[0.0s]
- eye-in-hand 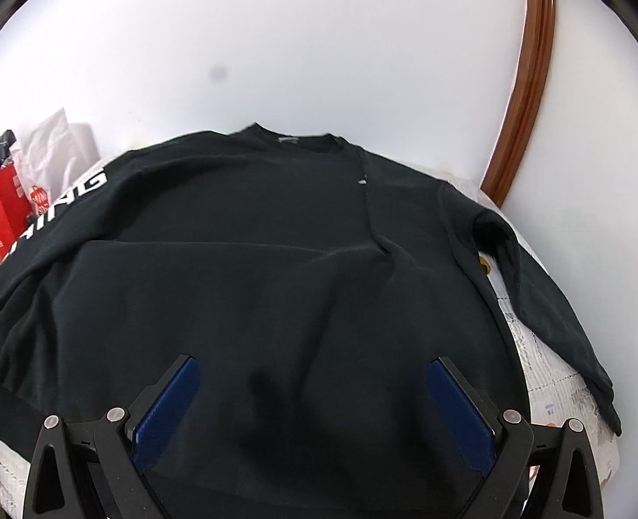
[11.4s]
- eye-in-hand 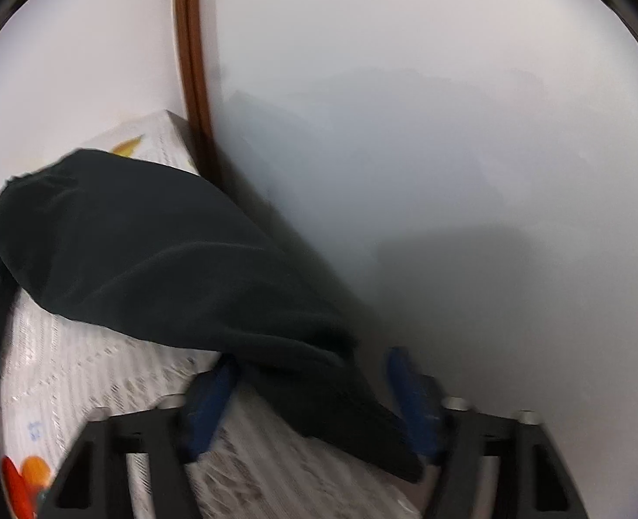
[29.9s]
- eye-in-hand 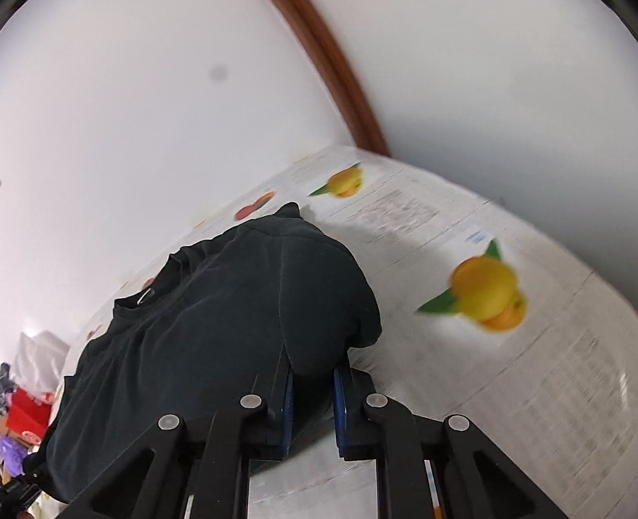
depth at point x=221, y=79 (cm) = 40
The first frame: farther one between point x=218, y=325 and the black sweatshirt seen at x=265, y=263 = black sweatshirt seen at x=265, y=263
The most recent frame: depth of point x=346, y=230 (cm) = 27
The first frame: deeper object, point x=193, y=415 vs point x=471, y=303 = point x=471, y=303
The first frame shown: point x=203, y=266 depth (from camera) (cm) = 21
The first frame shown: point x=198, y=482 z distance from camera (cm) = 10
